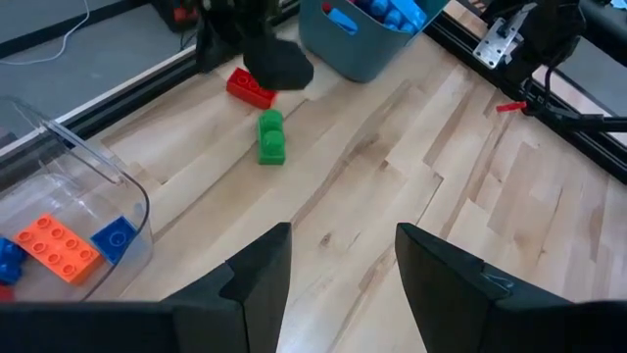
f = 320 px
Pushing the blue brick at [116, 238] leftward: does that bring it nearer the image centre?
no
Coming at the blue brick at [116, 238] from the side opposite the gripper: is that from the left or right in the image?
left
